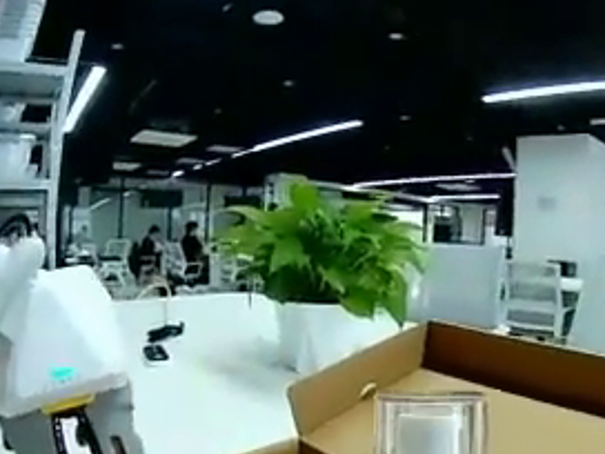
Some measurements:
Q1. whether the point at (52, 383) is farther from the viewer than the point at (552, 192)
(Y/N)
A1. N.

Q2. Would you say the point at (521, 54) or the point at (103, 52) is farther from the camera?
A2. point at (103, 52)

Q3. Camera distance of the point at (405, 90), in cm? A rough figure will do.
A3. 431

